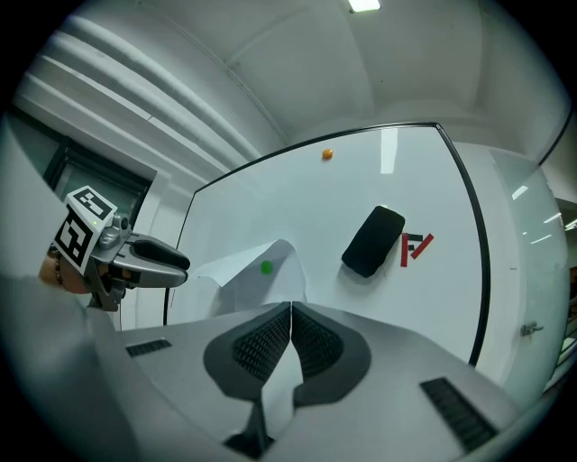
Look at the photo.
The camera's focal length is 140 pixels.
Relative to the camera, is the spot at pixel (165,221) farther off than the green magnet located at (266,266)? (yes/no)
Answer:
Yes.
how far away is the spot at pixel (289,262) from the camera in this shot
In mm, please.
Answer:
Depth: 286 mm.
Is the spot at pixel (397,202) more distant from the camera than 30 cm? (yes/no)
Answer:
No.
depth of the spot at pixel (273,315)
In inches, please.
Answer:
It's 3.1 in away.
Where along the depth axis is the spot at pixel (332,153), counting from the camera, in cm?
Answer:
It's about 31.7 cm away.
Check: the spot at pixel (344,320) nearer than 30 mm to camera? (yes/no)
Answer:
No.
